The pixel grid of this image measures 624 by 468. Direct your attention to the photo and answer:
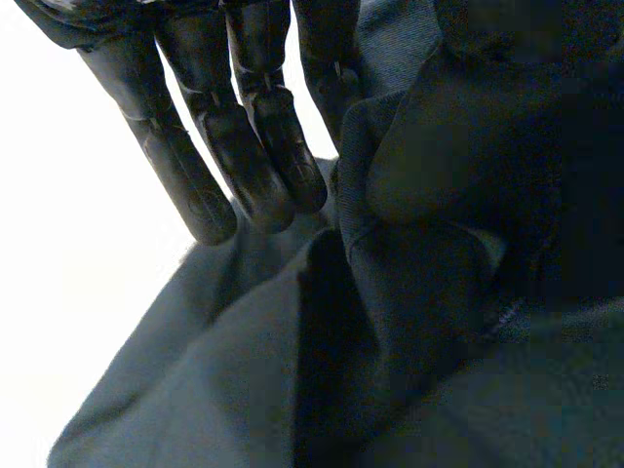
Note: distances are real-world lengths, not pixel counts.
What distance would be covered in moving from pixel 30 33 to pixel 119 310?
1.208ft

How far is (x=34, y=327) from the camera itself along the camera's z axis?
0.509 meters

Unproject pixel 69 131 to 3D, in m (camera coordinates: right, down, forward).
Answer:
(-0.318, -0.139, 0.496)

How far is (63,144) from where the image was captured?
495 mm

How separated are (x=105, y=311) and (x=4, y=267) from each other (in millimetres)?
133

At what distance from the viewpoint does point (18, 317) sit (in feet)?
1.637

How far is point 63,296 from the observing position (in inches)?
20.44

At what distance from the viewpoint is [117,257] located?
54.3cm

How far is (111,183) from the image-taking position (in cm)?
52.7

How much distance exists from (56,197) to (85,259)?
0.091 metres

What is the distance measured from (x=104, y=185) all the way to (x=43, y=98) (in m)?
0.125

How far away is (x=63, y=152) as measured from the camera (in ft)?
1.628

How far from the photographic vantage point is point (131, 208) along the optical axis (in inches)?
21.35

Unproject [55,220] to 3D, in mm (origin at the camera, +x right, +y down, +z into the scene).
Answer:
(-342, -22, 503)

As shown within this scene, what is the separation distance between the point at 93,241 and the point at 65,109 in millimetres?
175

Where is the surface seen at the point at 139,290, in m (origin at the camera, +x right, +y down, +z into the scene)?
(-0.254, 0.078, 0.559)

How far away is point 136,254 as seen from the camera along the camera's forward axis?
554 millimetres

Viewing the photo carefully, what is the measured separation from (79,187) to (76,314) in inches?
6.93
